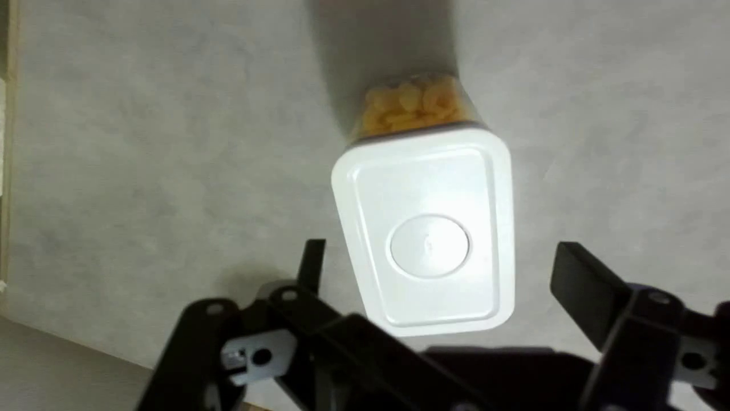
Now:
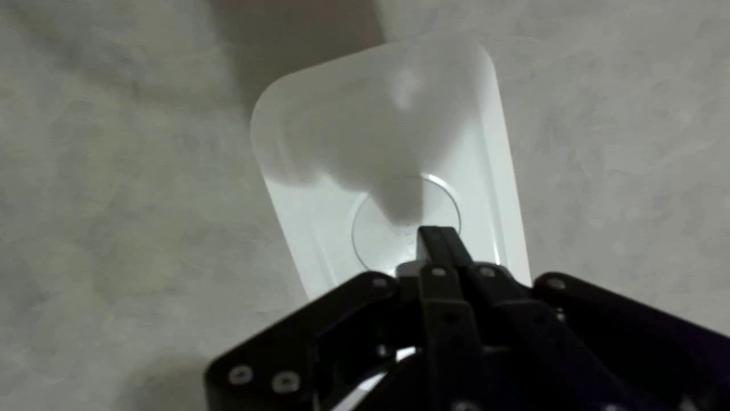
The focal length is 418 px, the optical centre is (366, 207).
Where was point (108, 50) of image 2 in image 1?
[228, 38]
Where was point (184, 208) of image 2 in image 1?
[274, 164]
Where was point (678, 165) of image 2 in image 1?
[715, 190]
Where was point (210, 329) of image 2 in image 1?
[284, 251]
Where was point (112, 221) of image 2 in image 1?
[221, 166]
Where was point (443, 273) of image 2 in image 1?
on the gripper
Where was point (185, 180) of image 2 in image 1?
[277, 143]
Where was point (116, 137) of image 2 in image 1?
[228, 105]
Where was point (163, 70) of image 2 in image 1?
[269, 58]
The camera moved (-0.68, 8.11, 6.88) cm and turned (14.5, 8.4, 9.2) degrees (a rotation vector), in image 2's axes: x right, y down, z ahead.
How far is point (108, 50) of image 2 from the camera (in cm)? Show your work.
Same point in image 1: (228, 38)
Lens distortion: small
Without the rotation = (228, 38) rotated by (-14.5, -8.4, -9.2) degrees = (150, 173)
Disparity in y = 173 - 50 = 123 px
Pixels from centre = 173 - 207 = -34 px
Depth = (focal length * move down - pixels from centre * move ahead) / disparity = (418 * 8.11 - (-34) * 6.88) / 123 = (3389.98 - (-233.92)) / 123 = 3623.9 / 123 = 29.5 cm
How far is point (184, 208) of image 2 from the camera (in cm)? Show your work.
Same point in image 1: (274, 164)
Lens distortion: small
Without the rotation = (274, 164) rotated by (-14.5, -8.4, -9.2) degrees = (208, 292)
Disparity in y = 292 - 208 = 84 px
Pixels from centre = 292 - 207 = 85 px
Depth = (focal length * move down - pixels from centre * move ahead) / disparity = (418 * 8.11 - 85 * 6.88) / 84 = (3389.98 - 584.8) / 84 = 2805.18 / 84 = 33.4 cm
